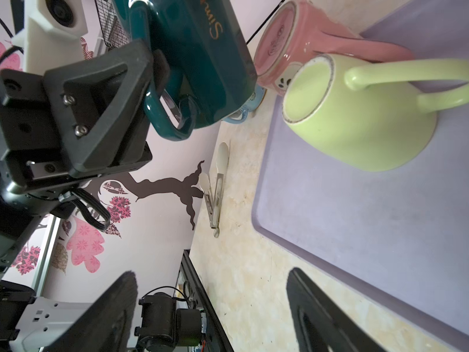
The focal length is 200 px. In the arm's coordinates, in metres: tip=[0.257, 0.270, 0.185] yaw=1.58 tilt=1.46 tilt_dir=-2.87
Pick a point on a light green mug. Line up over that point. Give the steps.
Light green mug: at (354, 108)
Going straight down, the gripper lands at: (427, 322)
Error right in the picture ≈ 0.073 m, ignoring height (the point only appears left of the landing spot because of the viewpoint)
Error up in the picture ≈ 0.108 m
Picture right, in the arm's axes = (cos(yaw), sin(yaw)) = (cos(1.58), sin(1.58)) = (-0.009, 1.000)
Picture up, in the arm's axes = (-sin(yaw), cos(yaw)) = (-1.000, -0.009)
Move = error right × picture right + error up × picture up = 0.073 × (-0.009, 1.000) + 0.108 × (-1.000, -0.009) = (-0.109, 0.072) m
Target = tip + move = (0.257, 0.270) + (-0.109, 0.072) = (0.148, 0.342) m
Distance to move = √((-0.109)² + 0.072²) = 0.131 m
Lined up to begin with (within 0.02 m)? 0.131 ≥ 0.02, so no
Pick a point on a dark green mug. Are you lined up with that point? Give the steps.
Dark green mug: at (192, 28)
Going straight down, the gripper lands at: (427, 322)
Error right in the picture ≈ 0.065 m, ignoring height (the point only appears left of the landing spot because of the viewpoint)
Error up in the picture ≈ 0.117 m
Picture right, in the arm's axes = (cos(yaw), sin(yaw)) = (cos(1.58), sin(1.58)) = (-0.009, 1.000)
Picture up, in the arm's axes = (-sin(yaw), cos(yaw)) = (-1.000, -0.009)
Move = error right × picture right + error up × picture up = 0.065 × (-0.009, 1.000) + 0.117 × (-1.000, -0.009) = (-0.118, 0.064) m
Target = tip + move = (0.257, 0.270) + (-0.118, 0.064) = (0.139, 0.334) m
Distance to move = √((-0.118)² + 0.064²) = 0.134 m
Lined up (within 0.02 m)? 0.134 ≥ 0.02, so no
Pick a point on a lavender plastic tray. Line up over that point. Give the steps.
Lavender plastic tray: at (399, 231)
Going straight down, the gripper lands at: (427, 322)
Error right in the picture ≈ 0.020 m, ignoring height (the point only appears left of the landing spot because of the viewpoint)
Error up in the picture ≈ 0.057 m
Picture right, in the arm's axes = (cos(yaw), sin(yaw)) = (cos(1.58), sin(1.58)) = (-0.009, 1.000)
Picture up, in the arm's axes = (-sin(yaw), cos(yaw)) = (-1.000, -0.009)
Move = error right × picture right + error up × picture up = 0.020 × (-0.009, 1.000) + 0.057 × (-1.000, -0.009) = (-0.057, 0.019) m
Target = tip + move = (0.257, 0.270) + (-0.057, 0.019) = (0.200, 0.289) m
Distance to move = √((-0.057)² + 0.019²) = 0.060 m
Lined up to begin with (within 0.02 m)? 0.060 ≥ 0.02, so no
